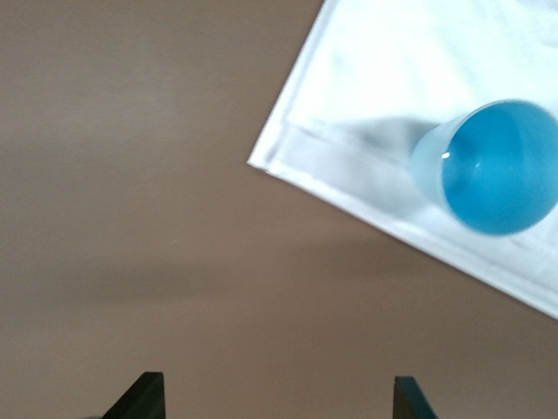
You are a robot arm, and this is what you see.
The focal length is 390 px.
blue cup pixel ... (503, 166)
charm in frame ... False
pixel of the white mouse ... No white mouse in this image
